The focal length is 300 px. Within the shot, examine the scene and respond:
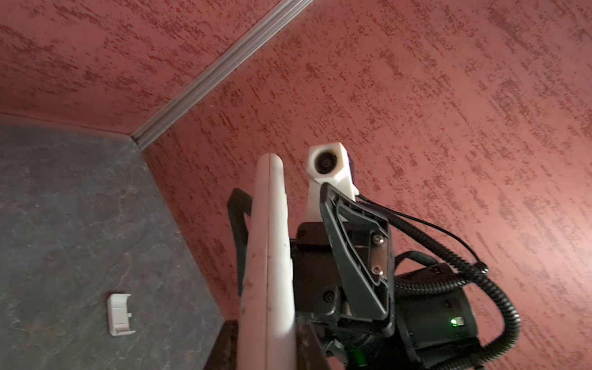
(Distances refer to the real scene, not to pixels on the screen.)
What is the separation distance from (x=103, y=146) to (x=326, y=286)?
1.939 feet

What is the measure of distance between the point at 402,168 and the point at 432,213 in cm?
10.2

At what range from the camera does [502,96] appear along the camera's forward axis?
61.5 cm

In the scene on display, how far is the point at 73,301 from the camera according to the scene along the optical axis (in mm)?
393

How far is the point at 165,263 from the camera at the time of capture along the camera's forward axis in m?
0.591

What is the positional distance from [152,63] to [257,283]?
60.1 centimetres

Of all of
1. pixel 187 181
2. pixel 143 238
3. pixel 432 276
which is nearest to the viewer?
pixel 432 276

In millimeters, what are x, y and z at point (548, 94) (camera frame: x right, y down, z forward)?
(464, -161, 602)

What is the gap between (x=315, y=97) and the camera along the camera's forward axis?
68.3cm

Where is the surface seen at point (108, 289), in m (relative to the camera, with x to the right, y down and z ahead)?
(-0.292, 0.151, 0.449)

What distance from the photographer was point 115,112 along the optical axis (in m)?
0.624

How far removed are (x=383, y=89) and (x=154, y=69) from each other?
19.03 inches

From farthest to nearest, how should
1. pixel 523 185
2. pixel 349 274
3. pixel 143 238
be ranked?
1. pixel 523 185
2. pixel 143 238
3. pixel 349 274

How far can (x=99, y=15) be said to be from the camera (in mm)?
405

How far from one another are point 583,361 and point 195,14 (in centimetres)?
91.3

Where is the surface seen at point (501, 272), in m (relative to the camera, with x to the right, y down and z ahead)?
(0.386, 0.152, 0.631)

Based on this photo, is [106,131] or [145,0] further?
[106,131]

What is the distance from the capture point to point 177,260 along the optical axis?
626mm

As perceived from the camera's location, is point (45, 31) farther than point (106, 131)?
No

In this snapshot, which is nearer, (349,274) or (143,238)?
(349,274)

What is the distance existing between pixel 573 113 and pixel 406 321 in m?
0.575

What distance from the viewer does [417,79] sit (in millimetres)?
642

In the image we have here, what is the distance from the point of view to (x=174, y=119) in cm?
74.0
